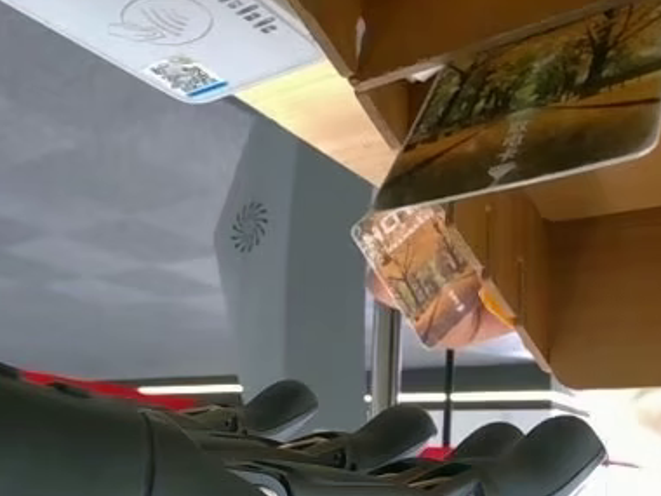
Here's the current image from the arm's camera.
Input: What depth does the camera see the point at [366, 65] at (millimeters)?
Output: 174 millimeters
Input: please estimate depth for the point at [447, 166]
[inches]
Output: 5.4 inches
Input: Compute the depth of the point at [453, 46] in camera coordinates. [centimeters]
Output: 16.0 centimeters
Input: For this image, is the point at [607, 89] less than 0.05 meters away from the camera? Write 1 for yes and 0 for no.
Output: 0
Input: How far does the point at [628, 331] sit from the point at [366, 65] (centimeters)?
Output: 12.3 centimeters
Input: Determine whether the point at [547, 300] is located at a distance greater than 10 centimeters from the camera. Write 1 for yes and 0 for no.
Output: 1
